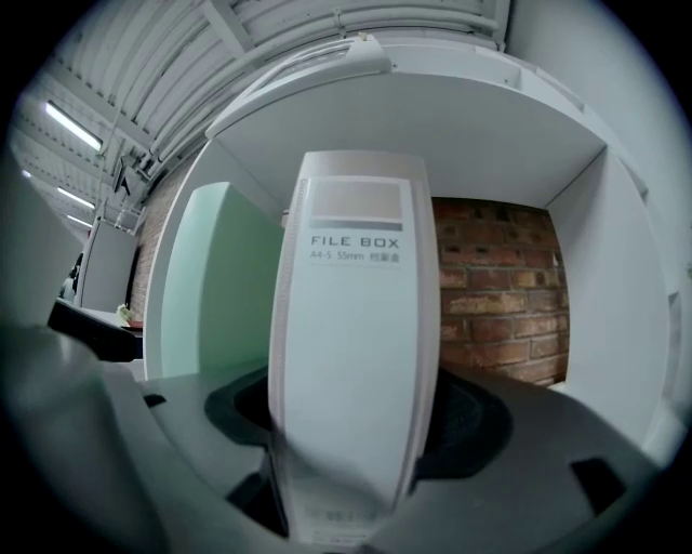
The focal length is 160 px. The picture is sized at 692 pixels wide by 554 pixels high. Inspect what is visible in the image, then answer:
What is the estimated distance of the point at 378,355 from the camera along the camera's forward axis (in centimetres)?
6.3

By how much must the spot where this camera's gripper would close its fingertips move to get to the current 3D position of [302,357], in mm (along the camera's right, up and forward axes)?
(-13, 21, -45)

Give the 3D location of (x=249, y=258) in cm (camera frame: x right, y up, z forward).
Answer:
(-7.1, 1.4, 10.3)

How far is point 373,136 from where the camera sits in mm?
202

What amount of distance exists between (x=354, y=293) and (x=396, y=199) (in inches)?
2.04

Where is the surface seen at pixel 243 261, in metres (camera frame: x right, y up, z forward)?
(-0.072, 0.012, 0.098)

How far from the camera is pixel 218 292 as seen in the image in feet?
0.258

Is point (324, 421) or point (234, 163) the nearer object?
point (324, 421)

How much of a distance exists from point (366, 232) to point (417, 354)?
0.059 m

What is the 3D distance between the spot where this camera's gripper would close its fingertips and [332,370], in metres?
0.049

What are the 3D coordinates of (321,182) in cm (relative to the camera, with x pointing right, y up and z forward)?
(-1.5, 5.0, 7.7)

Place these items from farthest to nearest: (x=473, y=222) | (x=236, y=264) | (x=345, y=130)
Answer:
(x=473, y=222)
(x=345, y=130)
(x=236, y=264)

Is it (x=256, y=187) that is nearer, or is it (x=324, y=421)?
(x=324, y=421)

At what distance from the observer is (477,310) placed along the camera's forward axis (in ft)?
1.013

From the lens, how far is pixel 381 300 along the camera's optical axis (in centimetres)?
6.7

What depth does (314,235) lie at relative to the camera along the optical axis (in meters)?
0.070

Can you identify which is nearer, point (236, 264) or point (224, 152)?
point (236, 264)

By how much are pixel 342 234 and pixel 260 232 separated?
0.081 metres

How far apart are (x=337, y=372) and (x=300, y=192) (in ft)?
0.289

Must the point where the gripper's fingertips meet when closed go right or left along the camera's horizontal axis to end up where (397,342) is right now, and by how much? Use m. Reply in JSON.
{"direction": "right", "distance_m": 0.027}

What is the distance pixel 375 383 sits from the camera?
0.061 meters

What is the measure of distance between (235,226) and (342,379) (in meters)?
0.108

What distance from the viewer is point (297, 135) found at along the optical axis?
201 mm

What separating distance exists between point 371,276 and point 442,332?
33.6 centimetres

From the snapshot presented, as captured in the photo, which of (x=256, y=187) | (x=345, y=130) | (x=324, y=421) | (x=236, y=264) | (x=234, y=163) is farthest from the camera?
(x=256, y=187)

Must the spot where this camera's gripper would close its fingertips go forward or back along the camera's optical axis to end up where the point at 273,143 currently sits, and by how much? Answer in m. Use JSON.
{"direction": "forward", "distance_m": 0.103}

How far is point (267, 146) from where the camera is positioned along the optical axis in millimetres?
215
